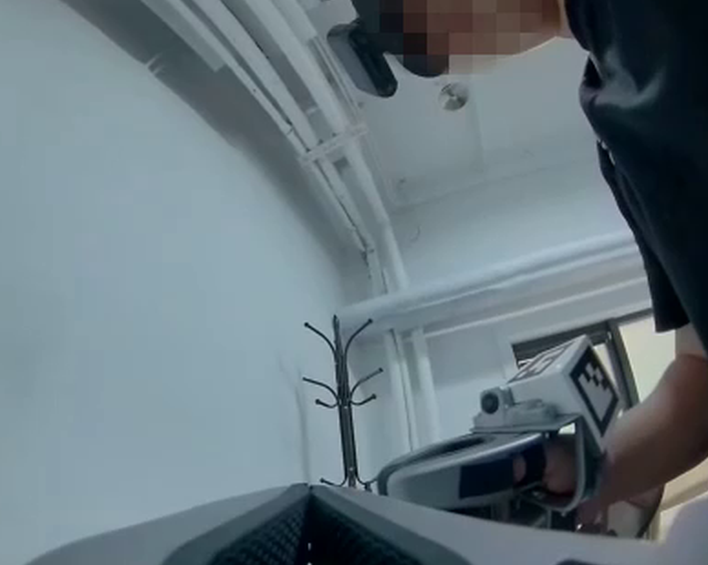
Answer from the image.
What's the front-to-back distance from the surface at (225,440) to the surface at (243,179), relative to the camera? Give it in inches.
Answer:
Roughly 26.6 inches.
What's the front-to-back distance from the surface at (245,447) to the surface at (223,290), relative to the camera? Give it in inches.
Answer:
Roughly 7.9 inches.
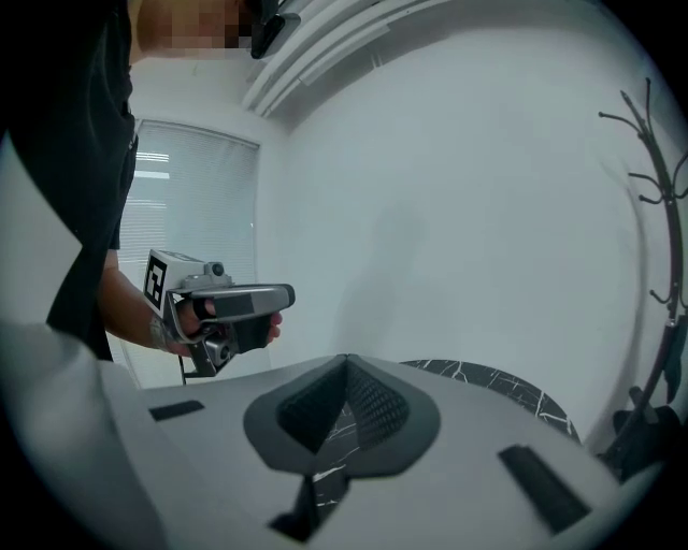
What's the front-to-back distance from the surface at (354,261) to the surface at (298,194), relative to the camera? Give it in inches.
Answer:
Roughly 11.8 inches.
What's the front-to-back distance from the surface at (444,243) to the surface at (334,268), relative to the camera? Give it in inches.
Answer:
Roughly 15.5 inches.
